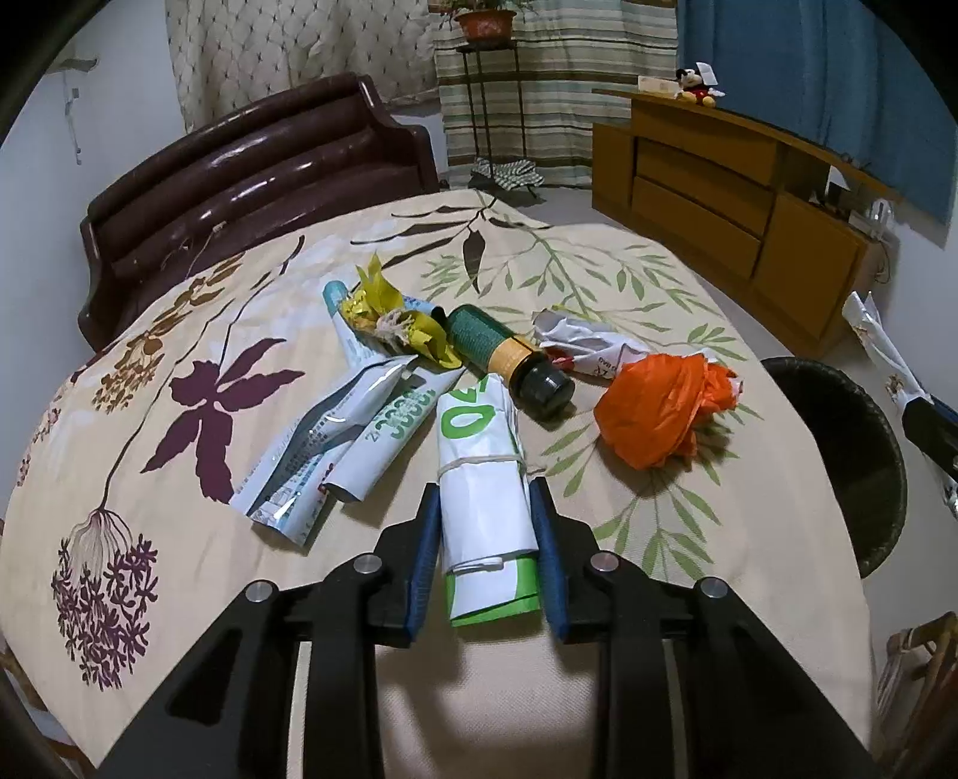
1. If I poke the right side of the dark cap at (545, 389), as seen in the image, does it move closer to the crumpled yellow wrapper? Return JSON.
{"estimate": "yes"}
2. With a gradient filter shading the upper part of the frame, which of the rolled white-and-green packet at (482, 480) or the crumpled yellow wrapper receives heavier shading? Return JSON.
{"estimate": "the crumpled yellow wrapper"}
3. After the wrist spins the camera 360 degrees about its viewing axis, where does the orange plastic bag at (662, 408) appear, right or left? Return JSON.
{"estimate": "right"}
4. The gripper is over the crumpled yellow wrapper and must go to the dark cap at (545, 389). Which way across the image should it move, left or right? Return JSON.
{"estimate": "right"}
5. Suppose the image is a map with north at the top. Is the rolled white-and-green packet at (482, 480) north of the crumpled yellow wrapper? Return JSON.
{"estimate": "no"}
